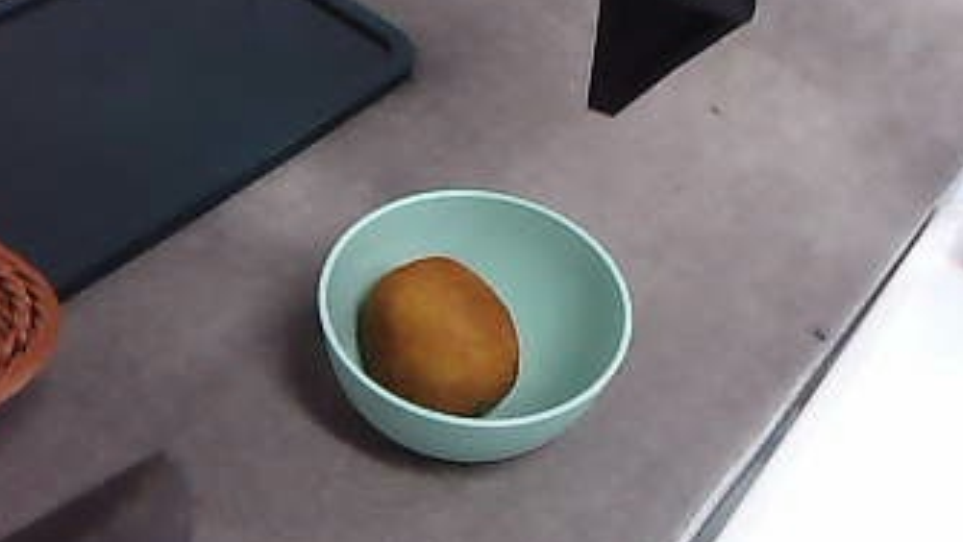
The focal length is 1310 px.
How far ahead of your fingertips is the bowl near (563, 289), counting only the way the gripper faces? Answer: 15.4 in
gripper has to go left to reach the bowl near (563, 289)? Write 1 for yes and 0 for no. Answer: 1
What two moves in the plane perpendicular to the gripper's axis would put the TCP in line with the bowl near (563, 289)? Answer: 2.0 in left and 6.6 in down
